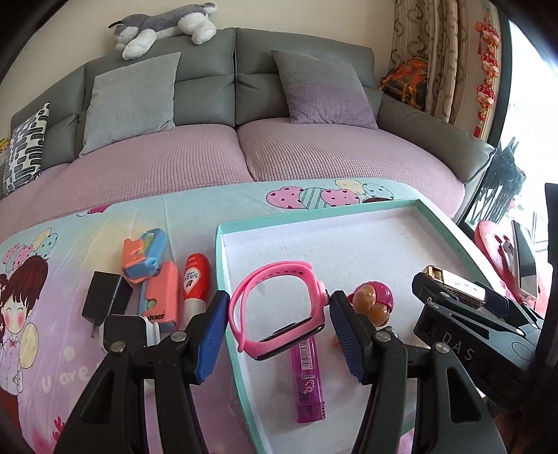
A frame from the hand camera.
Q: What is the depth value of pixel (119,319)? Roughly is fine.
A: Its depth is about 5 in.
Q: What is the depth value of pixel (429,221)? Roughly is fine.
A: Its depth is about 10 in.
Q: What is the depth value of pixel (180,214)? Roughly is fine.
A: Its depth is about 11 in.
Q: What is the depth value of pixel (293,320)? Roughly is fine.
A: Its depth is about 7 in.
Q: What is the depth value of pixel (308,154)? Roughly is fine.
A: Its depth is about 18 in.
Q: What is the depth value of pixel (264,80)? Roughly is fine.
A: Its depth is about 28 in.
